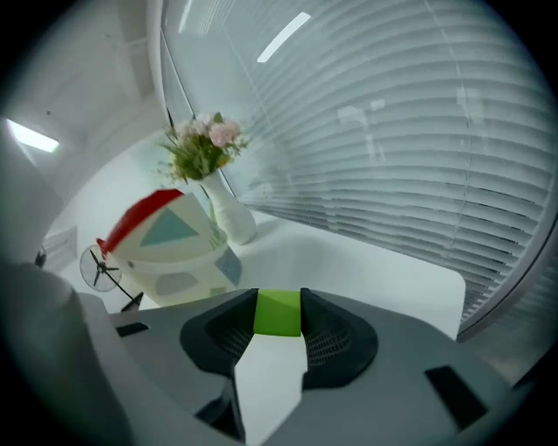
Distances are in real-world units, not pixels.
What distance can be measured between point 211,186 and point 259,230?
0.19 metres

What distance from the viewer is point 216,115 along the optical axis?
203mm

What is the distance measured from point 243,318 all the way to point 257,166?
0.48 meters

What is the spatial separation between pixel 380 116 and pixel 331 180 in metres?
0.16

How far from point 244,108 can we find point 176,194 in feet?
1.09

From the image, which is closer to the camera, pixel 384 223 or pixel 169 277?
pixel 169 277

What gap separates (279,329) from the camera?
0.09 meters

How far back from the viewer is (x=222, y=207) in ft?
1.08

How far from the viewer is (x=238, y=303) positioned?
0.08 m

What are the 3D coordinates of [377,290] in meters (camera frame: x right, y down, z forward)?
(0.129, 0.088, 0.137)

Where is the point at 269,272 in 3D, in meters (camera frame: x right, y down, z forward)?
(-0.019, 0.097, 0.247)

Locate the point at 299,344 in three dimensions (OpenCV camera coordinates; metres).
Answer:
(0.024, 0.144, 0.122)

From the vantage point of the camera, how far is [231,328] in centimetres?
6.6

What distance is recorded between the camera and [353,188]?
25.0 centimetres

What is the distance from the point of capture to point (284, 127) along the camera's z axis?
278mm

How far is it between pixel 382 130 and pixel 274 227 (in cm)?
34.0

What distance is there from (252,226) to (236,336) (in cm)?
32.4

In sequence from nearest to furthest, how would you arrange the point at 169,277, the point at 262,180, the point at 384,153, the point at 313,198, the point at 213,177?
the point at 169,277 → the point at 384,153 → the point at 213,177 → the point at 313,198 → the point at 262,180

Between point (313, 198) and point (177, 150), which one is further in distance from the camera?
point (313, 198)

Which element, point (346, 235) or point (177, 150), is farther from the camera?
point (346, 235)

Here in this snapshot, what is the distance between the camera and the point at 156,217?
0.13m

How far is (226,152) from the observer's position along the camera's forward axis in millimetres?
285

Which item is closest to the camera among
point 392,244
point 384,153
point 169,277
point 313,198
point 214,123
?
point 169,277
